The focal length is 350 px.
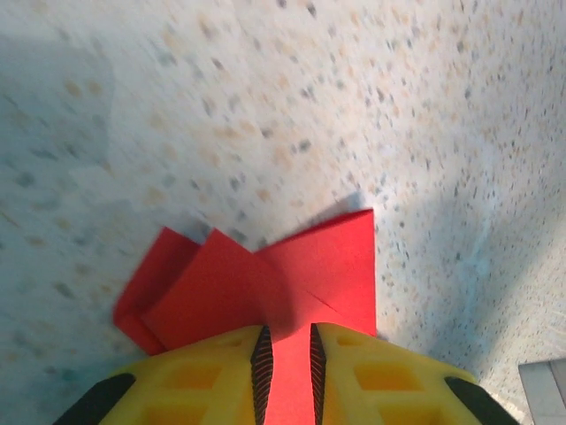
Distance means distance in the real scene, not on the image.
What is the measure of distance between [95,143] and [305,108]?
4.8 centimetres

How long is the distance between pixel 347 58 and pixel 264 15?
26 millimetres

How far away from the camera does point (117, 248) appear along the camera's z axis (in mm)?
66

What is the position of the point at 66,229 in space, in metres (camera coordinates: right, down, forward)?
(-0.038, 0.003, 0.061)

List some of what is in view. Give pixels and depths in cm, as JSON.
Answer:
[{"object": "table", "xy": [265, 88], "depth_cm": 7.7}, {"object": "sheet", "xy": [265, 283], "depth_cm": 8.6}]

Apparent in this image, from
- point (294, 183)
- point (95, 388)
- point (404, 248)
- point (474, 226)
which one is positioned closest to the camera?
point (95, 388)

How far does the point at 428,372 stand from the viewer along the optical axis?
6.4 cm

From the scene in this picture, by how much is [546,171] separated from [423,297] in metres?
0.118

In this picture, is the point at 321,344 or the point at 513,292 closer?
the point at 321,344

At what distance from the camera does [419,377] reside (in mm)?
63

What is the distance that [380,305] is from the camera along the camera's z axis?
0.123 metres

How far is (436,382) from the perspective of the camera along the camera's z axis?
0.201ft

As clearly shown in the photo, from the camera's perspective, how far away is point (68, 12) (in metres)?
0.054

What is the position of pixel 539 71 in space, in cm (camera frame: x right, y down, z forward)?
(11.7, -6.4, 15.6)

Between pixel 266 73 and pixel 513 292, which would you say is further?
pixel 513 292

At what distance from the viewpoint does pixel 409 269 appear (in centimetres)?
12.9

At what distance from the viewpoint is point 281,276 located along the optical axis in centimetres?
8.9

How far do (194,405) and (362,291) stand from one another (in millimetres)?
68
